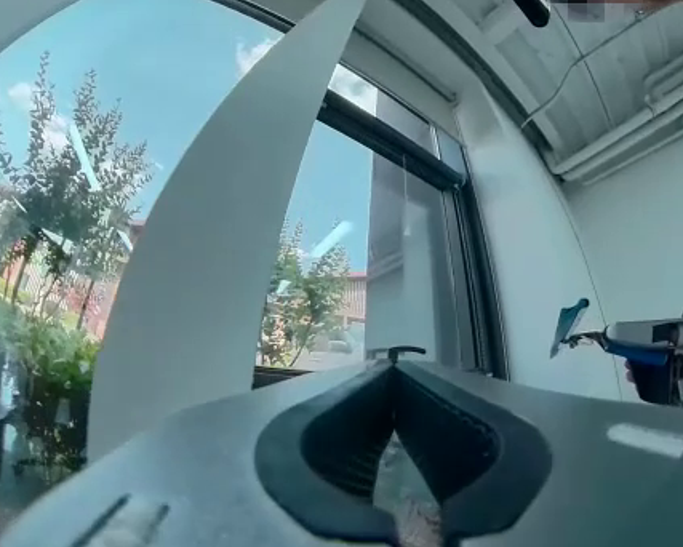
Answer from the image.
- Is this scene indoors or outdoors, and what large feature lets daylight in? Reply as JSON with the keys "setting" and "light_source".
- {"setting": "indoors", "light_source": "windows"}
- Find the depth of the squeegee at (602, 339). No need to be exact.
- 7 inches
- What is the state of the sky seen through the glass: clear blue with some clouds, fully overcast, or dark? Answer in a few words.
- Blue with some clouds
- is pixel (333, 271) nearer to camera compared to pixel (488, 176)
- yes
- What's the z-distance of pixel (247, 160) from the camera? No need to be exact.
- 7 inches
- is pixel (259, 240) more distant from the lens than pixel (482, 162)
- no
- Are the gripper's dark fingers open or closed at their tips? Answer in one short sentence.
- The gripper is closed, with its fingertips meeting.
